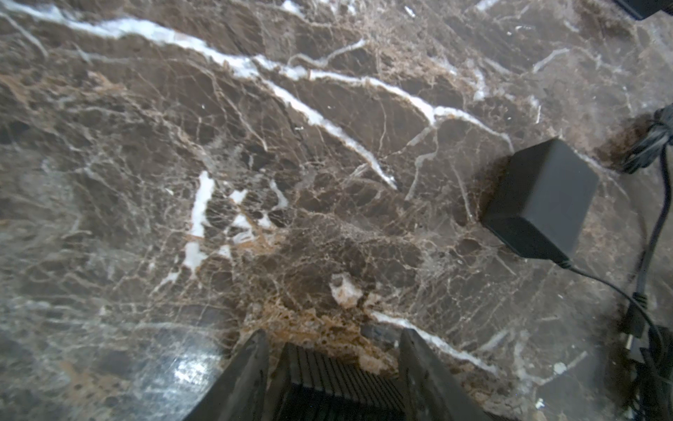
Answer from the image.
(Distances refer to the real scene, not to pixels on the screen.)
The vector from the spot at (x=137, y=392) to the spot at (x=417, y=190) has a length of 14.6 cm.
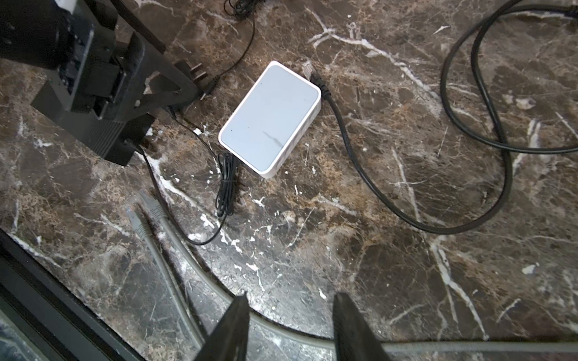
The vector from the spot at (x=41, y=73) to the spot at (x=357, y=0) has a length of 44.5 cm.
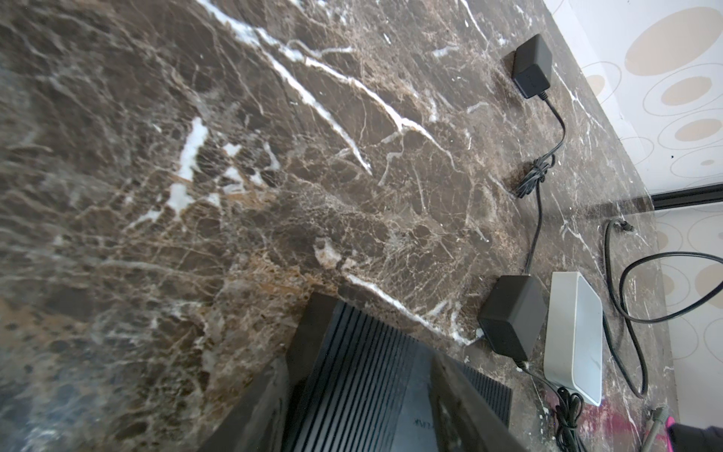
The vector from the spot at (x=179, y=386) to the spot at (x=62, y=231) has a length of 6.3 cm.
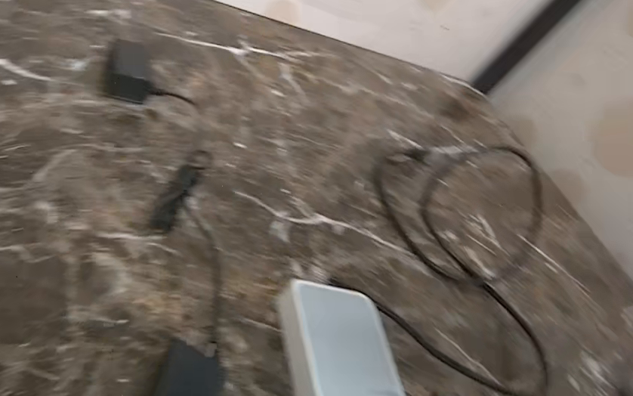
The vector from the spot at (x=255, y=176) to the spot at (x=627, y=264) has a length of 60.3 cm.
